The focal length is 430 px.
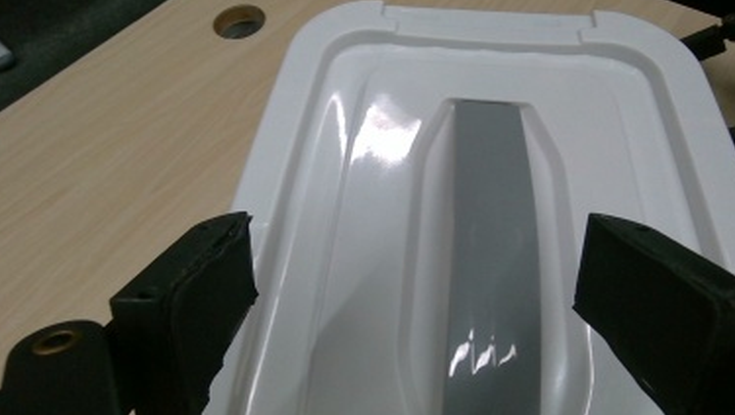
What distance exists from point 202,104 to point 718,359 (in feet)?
1.191

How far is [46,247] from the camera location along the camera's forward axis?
0.965 feet

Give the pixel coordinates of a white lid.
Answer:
[355,206]

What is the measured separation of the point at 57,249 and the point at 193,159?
108mm

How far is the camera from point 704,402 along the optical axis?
0.066m

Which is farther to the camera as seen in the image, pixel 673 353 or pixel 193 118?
pixel 193 118

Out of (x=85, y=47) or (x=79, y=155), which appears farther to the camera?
(x=85, y=47)

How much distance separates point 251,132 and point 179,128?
0.060 metres

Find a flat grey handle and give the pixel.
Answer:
(489, 253)

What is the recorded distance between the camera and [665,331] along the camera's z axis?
0.072 m

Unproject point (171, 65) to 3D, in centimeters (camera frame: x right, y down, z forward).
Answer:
(-17.2, -12.5, 38.0)

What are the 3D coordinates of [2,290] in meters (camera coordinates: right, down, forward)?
(-0.237, 0.054, 0.280)

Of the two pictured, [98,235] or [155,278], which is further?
[98,235]

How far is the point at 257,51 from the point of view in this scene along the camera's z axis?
38.3 cm

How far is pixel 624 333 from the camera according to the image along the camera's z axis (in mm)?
82

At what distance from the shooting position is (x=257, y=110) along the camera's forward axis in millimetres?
348

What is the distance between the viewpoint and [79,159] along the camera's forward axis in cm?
33.2

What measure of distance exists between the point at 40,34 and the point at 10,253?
59.73 inches

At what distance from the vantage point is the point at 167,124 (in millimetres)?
345
